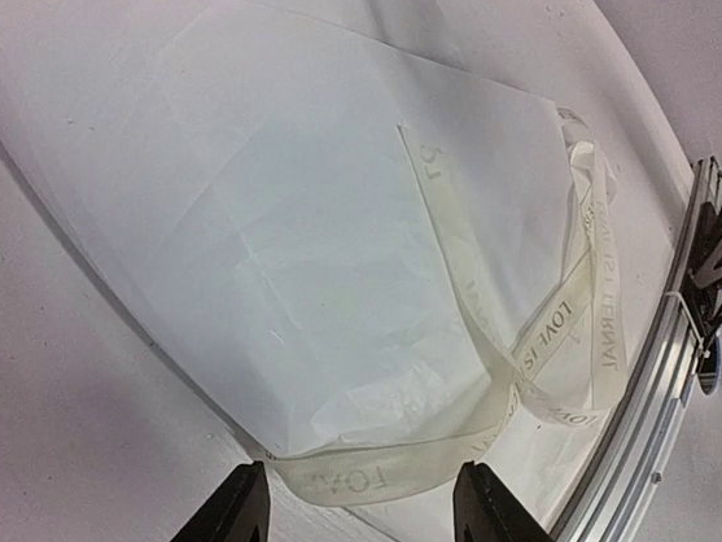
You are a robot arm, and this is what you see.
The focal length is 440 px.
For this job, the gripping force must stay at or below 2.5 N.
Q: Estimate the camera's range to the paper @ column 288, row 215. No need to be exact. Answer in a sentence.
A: It's roughly 151 mm from the lens.
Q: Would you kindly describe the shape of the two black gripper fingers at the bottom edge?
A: Tapered, narrowing towards the top
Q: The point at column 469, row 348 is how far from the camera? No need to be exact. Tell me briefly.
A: About 201 mm from the camera.
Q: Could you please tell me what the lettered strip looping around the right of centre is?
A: A cream ribbon
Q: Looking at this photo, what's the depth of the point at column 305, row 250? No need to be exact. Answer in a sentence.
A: It's about 155 mm away.
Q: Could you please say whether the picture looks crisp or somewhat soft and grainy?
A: Somewhat soft and grainy
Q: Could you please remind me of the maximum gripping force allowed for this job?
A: 2.5 N
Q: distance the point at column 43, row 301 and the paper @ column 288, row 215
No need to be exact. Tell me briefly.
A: Approximately 111 mm.
